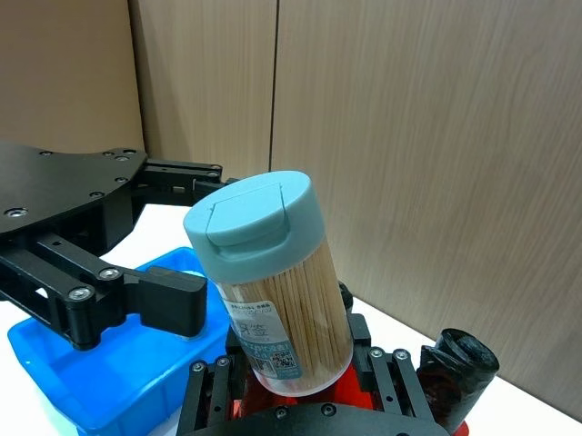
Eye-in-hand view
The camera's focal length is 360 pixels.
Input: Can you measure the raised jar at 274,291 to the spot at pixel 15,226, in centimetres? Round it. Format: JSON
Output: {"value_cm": 8}
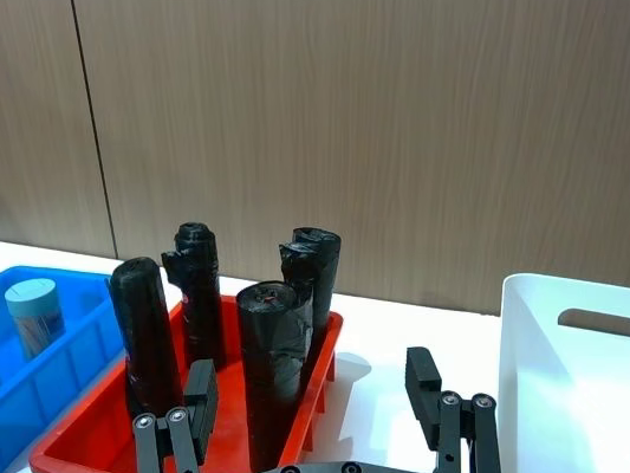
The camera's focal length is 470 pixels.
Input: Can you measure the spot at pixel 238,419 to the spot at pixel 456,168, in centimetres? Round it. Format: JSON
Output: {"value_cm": 37}
